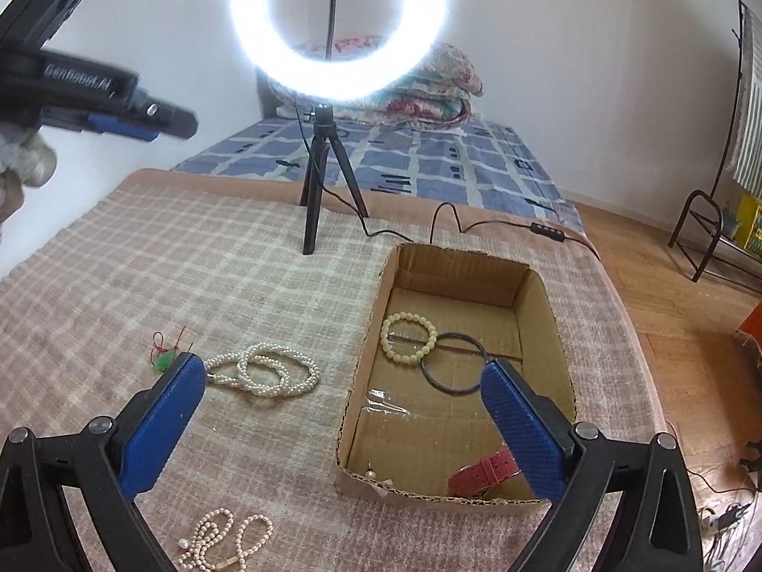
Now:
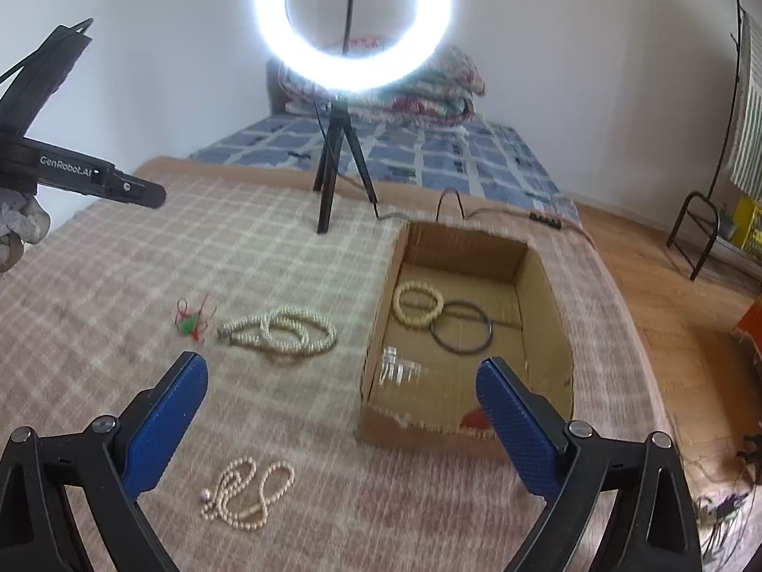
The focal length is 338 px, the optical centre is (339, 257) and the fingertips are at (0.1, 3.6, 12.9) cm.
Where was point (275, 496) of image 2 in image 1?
[253, 548]
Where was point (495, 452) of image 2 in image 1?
[485, 510]
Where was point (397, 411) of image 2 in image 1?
[376, 480]
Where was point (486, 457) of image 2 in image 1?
[476, 513]
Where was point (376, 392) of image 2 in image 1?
[360, 440]
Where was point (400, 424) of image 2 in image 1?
[380, 493]
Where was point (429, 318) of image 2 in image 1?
[421, 353]
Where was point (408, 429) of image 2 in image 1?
[389, 496]
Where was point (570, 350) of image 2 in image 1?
[572, 382]
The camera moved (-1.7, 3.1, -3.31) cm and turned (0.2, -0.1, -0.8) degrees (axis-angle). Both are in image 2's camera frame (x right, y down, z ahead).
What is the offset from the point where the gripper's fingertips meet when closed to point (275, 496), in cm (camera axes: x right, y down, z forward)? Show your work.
Same point in image 1: (253, 548)
Lens distortion: too large to triangulate
Estimated depth ≈ 19.8 cm
Right of the camera ≈ -4.7 cm
Down from the camera ≈ 17.4 cm
From the fingertips = (right, down, depth) - fingertips = (-4.7, 17.4, 19.8) - (0.1, 3.6, 12.9) = (-4.8, 13.8, 6.9) cm
Between the fingers? no
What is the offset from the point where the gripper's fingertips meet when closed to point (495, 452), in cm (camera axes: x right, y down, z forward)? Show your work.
Same point in image 1: (485, 510)
Lens distortion: too large to triangulate
Estimated depth ≈ 20.1 cm
Right of the camera ≈ 11.6 cm
Down from the camera ≈ 14.5 cm
From the fingertips = (right, down, depth) - fingertips = (11.6, 14.5, 20.1) - (0.1, 3.6, 12.9) = (11.5, 10.9, 7.2) cm
Between the fingers? no
